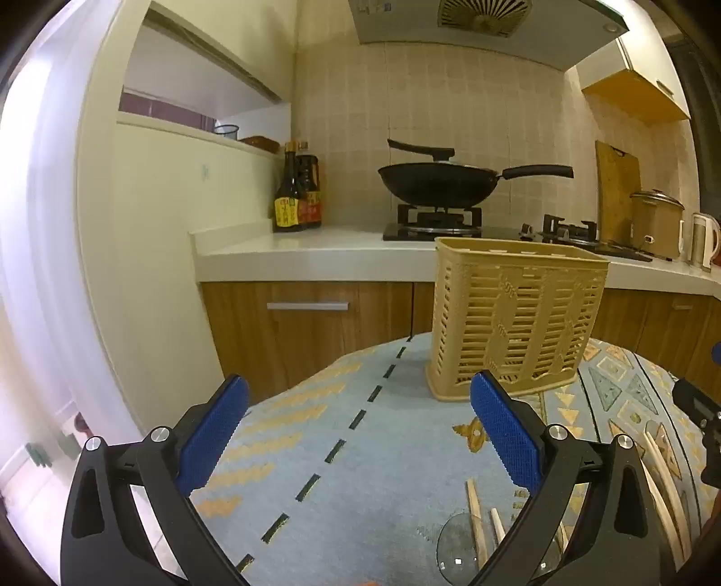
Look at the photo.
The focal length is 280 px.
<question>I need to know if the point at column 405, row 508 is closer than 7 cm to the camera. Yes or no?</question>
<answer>no</answer>
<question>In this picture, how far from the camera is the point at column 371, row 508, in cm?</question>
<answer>approx. 14.7 cm</answer>
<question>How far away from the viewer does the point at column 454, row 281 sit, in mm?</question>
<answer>approx. 212 mm</answer>
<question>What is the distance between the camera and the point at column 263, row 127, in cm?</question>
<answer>approx. 87.5 cm</answer>
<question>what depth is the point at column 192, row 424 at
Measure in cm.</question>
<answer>approx. 6.5 cm</answer>
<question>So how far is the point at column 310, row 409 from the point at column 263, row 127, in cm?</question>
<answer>approx. 104.4 cm</answer>
